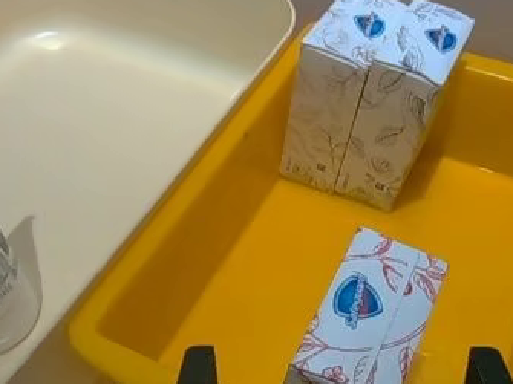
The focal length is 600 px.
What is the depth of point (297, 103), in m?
0.314
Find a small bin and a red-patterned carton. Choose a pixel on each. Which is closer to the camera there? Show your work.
Small bin: at (230, 265), depth ≈ 33.1 cm
Red-patterned carton: at (349, 367), depth ≈ 18.5 cm
Comparison: 18.5 < 33.1
Closer to the camera: red-patterned carton
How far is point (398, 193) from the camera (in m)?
0.362
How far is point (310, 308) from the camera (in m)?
0.318
